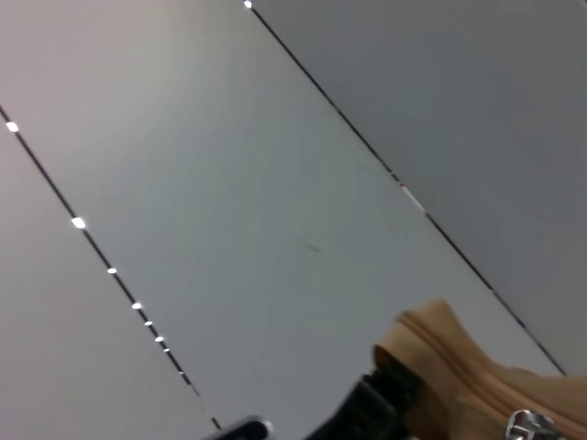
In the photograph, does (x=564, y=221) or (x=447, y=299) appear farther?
(x=447, y=299)

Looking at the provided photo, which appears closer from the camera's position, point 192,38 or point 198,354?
point 198,354

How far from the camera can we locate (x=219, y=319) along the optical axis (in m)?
0.734

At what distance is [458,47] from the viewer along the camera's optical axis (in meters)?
0.608

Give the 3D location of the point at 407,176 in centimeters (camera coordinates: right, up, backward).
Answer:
(15.3, 6.4, -78.6)

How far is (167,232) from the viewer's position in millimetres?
758

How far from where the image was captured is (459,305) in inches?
30.25

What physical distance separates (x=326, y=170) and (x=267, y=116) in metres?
0.118

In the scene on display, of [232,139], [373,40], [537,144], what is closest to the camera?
[537,144]

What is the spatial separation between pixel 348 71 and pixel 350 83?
1.8 centimetres

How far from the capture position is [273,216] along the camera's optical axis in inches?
30.55

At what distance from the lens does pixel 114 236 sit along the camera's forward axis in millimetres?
751

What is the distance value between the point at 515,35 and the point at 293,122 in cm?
34.8

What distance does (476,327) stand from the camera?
0.764 meters

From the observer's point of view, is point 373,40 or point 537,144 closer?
point 537,144

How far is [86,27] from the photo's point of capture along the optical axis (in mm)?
825

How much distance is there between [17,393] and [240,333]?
0.281 meters

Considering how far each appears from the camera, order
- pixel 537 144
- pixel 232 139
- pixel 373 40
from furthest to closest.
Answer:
1. pixel 232 139
2. pixel 373 40
3. pixel 537 144

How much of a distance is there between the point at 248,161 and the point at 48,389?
1.282 feet

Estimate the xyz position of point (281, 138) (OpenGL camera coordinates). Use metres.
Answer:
(-0.027, 0.120, -0.807)

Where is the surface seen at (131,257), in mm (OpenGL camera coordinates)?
(-225, -48, -746)

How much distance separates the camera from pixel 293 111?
821mm

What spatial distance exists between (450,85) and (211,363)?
17.80 inches
